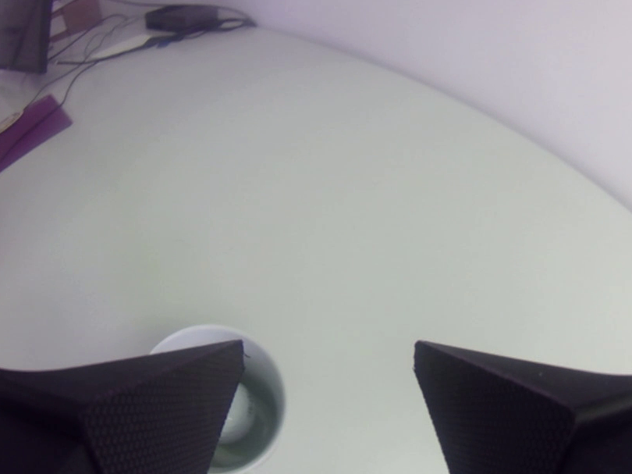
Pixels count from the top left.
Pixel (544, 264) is 0 mm above the table.
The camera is 273 mm above the table.
